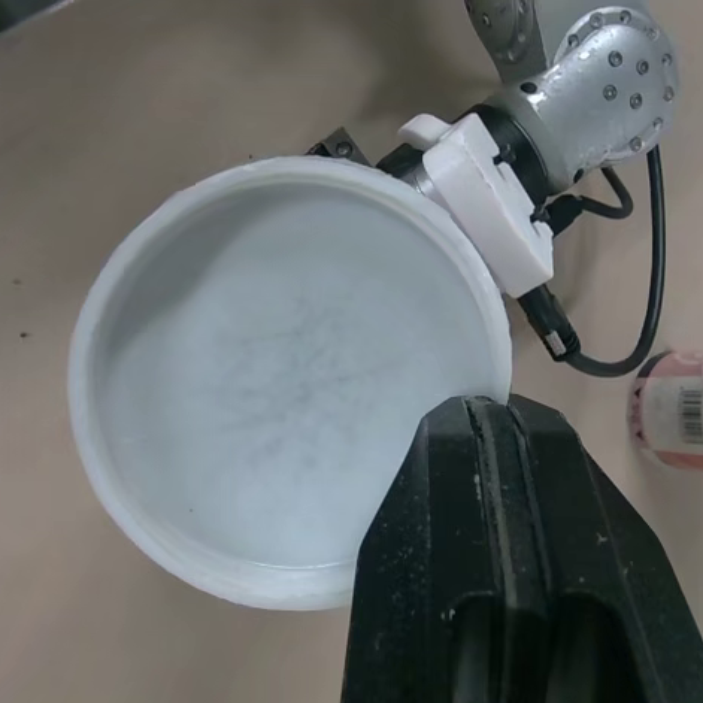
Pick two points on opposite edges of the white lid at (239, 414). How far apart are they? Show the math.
Real size ≈ 7.1 cm
Edge pixels: (138, 543), (414, 192)
Size in pixels = √((414 − 138)² + (543 − 192)²) = 447 px
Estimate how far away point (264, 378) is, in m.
0.107
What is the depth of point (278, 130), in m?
0.238
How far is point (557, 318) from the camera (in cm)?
23.5
